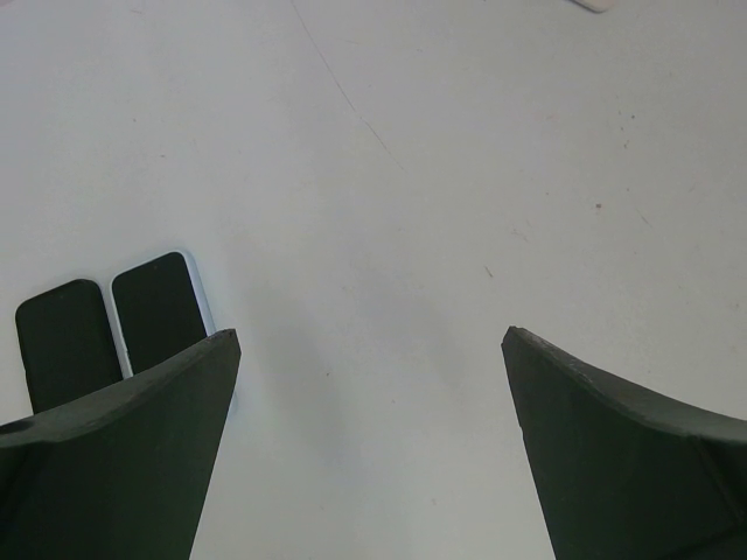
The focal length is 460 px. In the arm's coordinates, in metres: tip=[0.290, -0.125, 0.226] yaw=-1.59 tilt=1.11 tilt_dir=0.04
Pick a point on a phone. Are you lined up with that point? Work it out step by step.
Phone: at (68, 350)
Spot straight below the gripper: (406, 367)
Offset right in the picture ≈ -0.281 m
Offset up in the picture ≈ 0.015 m
Picture right, in the arm's axes = (cos(yaw), sin(yaw)) = (cos(-1.59), sin(-1.59)) = (-0.019, -1.000)
Picture up, in the arm's axes = (-sin(yaw), cos(yaw)) = (1.000, -0.019)
Move = offset right × picture right + offset up × picture up = -0.281 × (-0.019, -1.000) + 0.015 × (1.000, -0.019) = (0.020, 0.281) m
Target = tip + move = (0.290, -0.125) + (0.020, 0.281) = (0.310, 0.156) m
Length of the move = √(0.020² + 0.281²) = 0.282 m
Lined up (within 0.02 m)? 0.282 ≥ 0.02, so no
